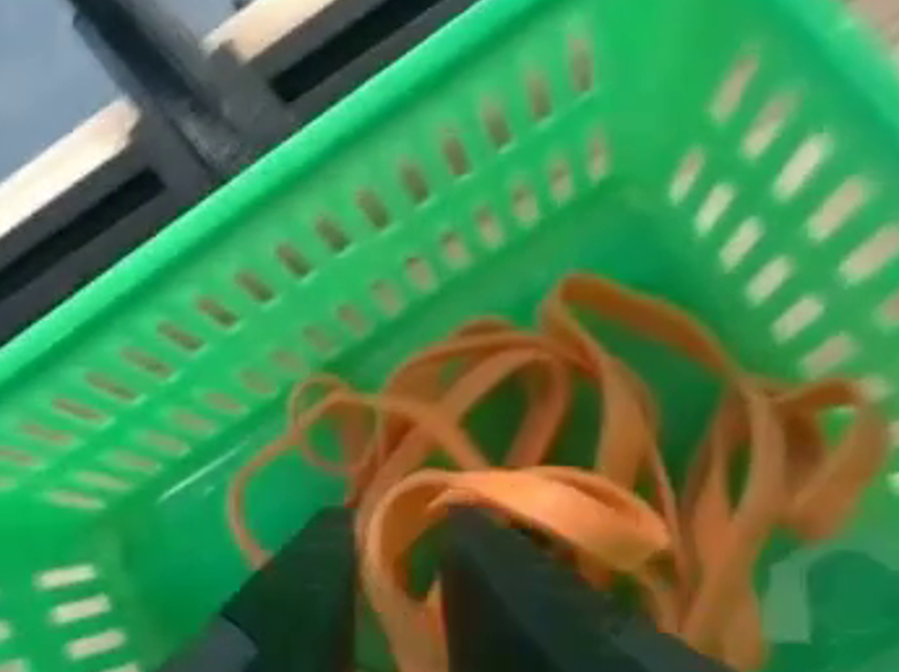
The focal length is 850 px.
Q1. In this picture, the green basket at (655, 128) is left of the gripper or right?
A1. Right.

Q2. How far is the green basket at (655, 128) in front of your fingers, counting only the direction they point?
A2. Approximately 3.7cm.

